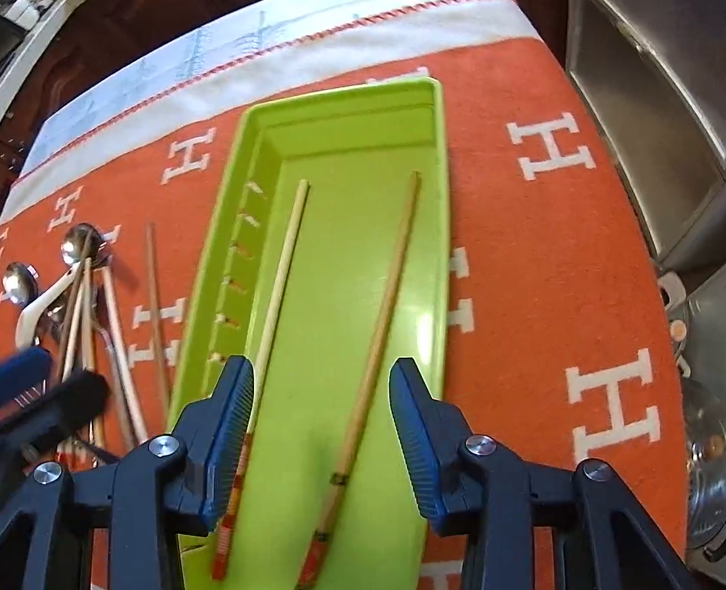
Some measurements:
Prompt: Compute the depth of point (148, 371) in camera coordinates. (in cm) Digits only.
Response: 23.3

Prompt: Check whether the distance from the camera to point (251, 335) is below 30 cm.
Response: yes

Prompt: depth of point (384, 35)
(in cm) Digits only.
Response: 28.5

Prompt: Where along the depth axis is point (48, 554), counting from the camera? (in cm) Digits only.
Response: 4.2

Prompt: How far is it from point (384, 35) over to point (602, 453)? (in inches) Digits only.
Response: 13.0

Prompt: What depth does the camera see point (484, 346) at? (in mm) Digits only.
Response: 188

